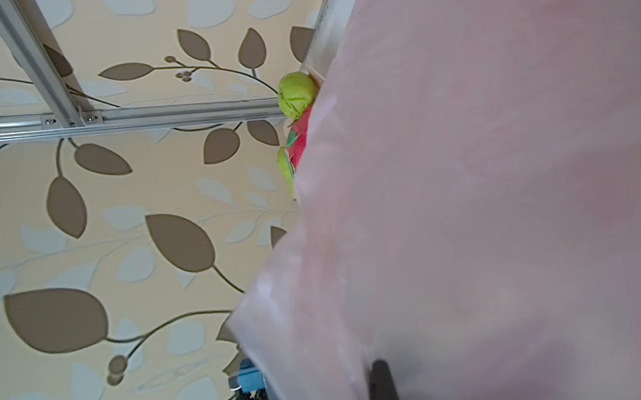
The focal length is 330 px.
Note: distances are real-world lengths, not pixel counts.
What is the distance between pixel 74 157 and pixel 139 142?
108 millimetres

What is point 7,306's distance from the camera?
2.031 feet

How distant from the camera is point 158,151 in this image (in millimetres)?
753

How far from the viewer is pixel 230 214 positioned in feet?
2.475

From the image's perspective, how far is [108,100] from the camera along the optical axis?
688mm

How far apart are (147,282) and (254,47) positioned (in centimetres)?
45.7

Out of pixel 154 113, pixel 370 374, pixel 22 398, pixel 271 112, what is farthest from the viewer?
pixel 271 112

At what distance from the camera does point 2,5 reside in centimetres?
45.1

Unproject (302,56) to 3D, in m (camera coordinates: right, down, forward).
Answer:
(-0.034, -0.284, 0.707)

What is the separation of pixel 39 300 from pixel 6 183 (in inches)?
7.99

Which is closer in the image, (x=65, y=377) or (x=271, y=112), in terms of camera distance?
(x=65, y=377)

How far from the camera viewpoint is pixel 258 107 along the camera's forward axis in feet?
2.671

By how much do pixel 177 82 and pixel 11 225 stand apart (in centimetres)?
35.3

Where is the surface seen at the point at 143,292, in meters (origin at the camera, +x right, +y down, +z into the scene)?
(-0.315, 0.158, 0.672)

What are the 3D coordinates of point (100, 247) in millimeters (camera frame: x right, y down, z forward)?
(-391, 79, 677)

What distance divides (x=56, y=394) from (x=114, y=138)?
424 millimetres

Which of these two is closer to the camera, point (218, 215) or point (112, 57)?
point (112, 57)

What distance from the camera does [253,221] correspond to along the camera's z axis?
0.765 m

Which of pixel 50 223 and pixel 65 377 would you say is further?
pixel 50 223

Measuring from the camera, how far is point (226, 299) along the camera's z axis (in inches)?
27.71

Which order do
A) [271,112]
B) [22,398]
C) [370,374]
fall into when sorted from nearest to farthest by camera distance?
[370,374], [22,398], [271,112]

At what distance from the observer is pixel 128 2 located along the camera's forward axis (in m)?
0.505

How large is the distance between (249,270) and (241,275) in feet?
0.057
